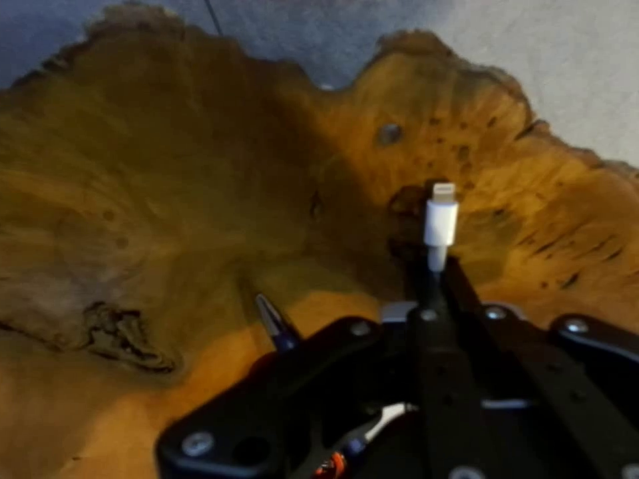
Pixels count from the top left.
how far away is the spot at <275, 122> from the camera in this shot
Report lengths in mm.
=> 149 millimetres
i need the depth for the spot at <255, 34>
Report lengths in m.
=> 0.175 metres
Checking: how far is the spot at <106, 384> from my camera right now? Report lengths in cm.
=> 16.4 centimetres
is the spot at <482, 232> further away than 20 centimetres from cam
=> no
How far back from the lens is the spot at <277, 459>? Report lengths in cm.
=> 8.7 centimetres
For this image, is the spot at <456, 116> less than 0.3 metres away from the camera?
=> yes
